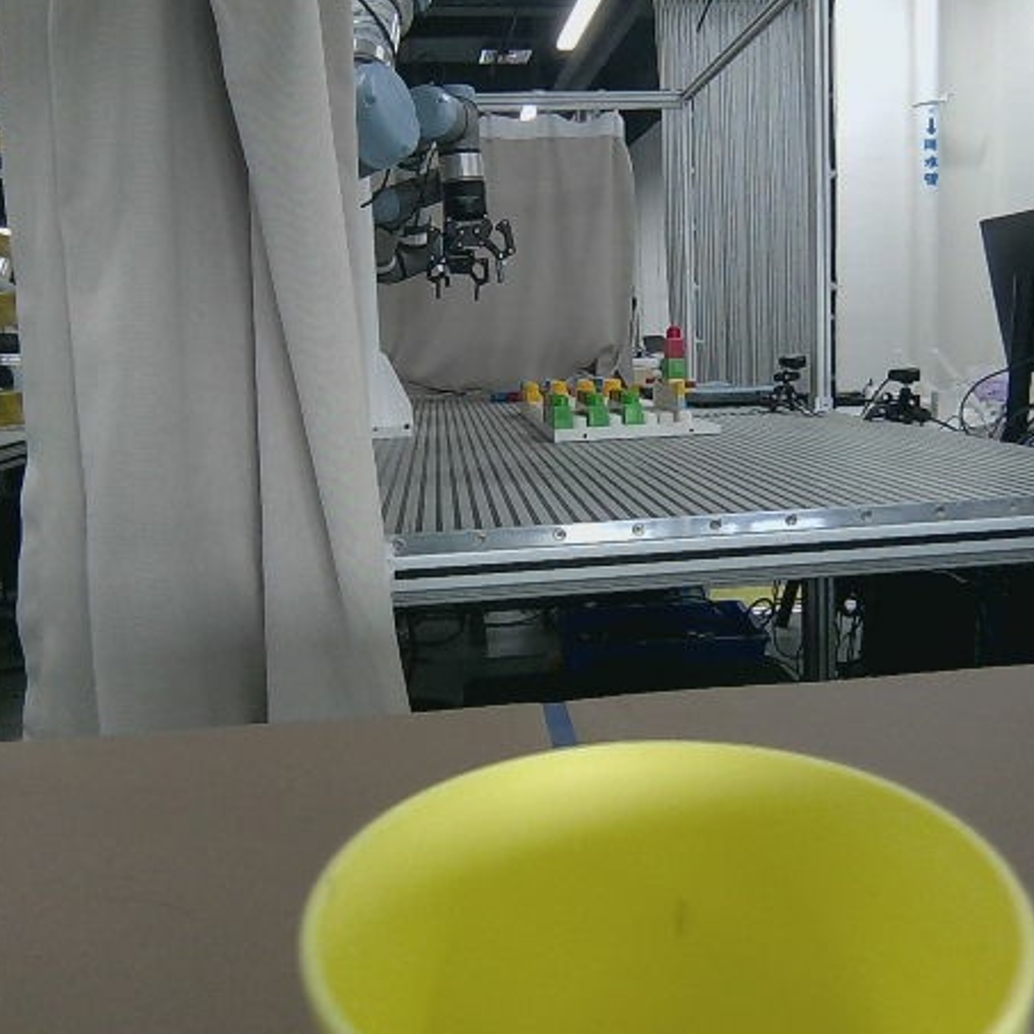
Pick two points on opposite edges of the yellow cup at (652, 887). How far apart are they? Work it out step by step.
Actual span ≈ 7.8 cm
Opposite edges: (316, 887), (1021, 887)
Span in the image = 1021 - 316 = 705 px
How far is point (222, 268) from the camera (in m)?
0.94
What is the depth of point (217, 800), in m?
0.38
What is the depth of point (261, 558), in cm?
98.3
